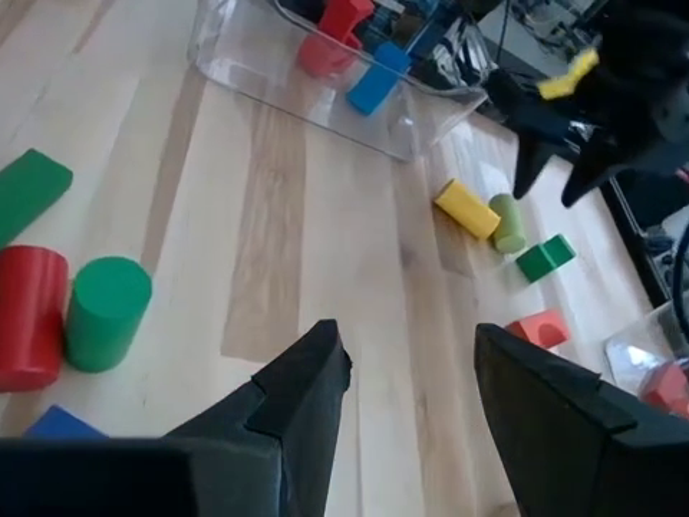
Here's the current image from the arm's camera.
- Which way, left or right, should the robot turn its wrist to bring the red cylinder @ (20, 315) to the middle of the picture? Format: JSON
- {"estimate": "left"}
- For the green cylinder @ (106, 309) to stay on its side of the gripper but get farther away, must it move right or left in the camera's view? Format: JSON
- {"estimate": "left"}
